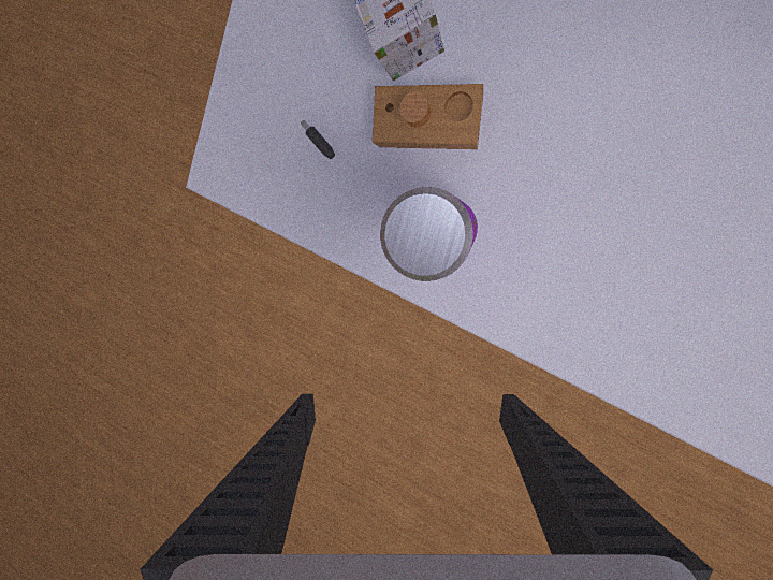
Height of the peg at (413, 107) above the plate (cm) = 1.6 cm
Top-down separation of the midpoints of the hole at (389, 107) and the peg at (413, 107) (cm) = 2.4 cm
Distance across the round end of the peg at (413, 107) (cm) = 2.2 cm
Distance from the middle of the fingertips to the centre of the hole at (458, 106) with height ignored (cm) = 16.8 cm
